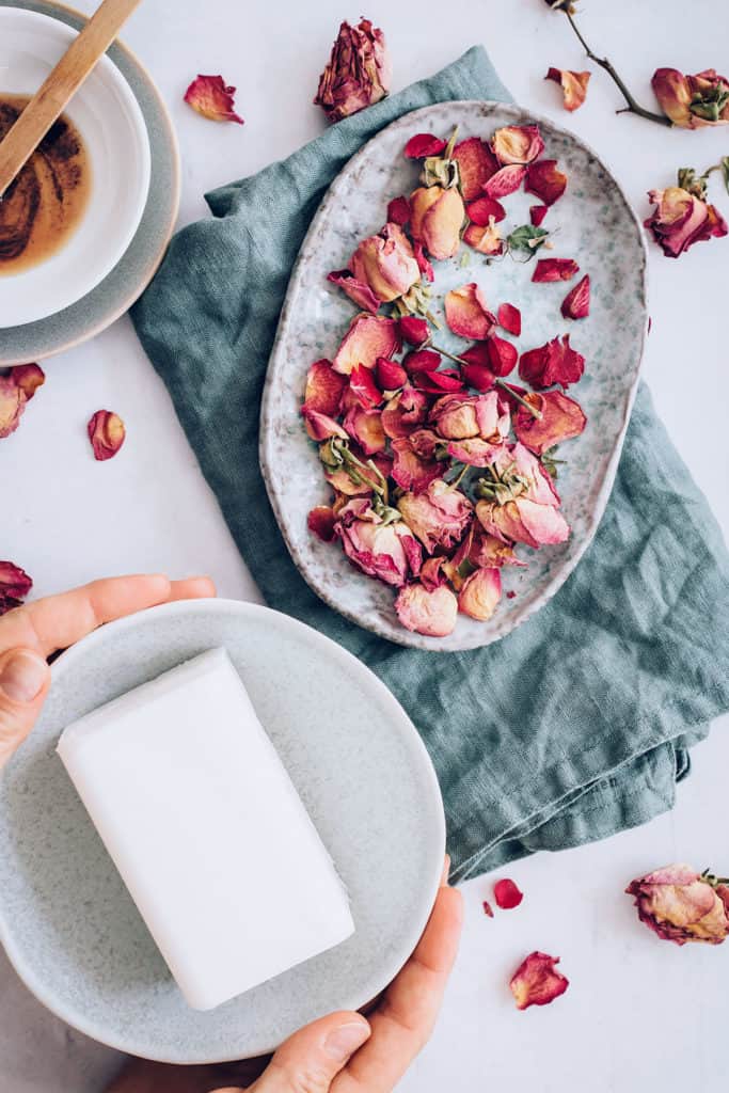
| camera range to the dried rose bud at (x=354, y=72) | 58.5cm. |
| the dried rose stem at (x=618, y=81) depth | 61.6cm. |
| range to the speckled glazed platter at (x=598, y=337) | 59.4cm. |
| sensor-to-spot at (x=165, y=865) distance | 52.2cm. |
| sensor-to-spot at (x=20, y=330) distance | 56.4cm. |
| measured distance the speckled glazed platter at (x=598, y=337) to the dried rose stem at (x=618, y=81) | 12.2cm. |
